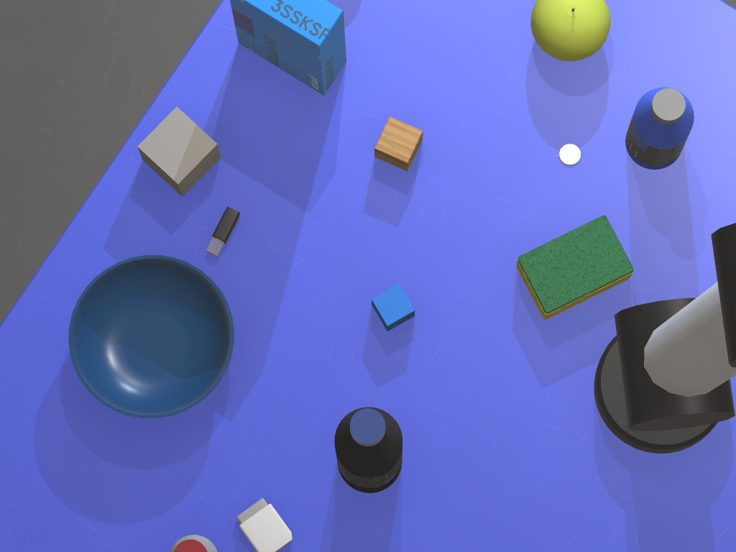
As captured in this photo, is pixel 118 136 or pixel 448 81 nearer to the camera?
pixel 448 81

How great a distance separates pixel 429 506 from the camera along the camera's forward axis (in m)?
2.474

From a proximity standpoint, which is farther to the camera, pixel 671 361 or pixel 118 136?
pixel 118 136

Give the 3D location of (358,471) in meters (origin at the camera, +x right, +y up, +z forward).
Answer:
(-0.008, -0.171, 2.339)

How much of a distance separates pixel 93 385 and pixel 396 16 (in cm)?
46.0

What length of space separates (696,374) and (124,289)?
575 mm

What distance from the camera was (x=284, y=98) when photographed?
2551mm

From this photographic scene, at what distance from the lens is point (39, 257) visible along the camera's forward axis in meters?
3.467

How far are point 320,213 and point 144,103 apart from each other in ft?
3.353

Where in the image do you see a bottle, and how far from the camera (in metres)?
[369, 449], 2.289 metres

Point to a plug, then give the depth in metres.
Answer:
(264,527), 2.460 metres

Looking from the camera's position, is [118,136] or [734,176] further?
[118,136]

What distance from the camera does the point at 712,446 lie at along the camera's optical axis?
8.144 ft

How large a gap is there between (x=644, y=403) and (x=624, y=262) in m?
0.198

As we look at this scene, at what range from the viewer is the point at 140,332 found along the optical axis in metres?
2.504

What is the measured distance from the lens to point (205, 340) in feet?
8.195

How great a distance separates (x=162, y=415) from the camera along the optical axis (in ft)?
8.025

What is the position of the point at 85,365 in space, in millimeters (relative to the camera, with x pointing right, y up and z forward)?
(-261, -83, 2476)

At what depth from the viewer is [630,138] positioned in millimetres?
2496
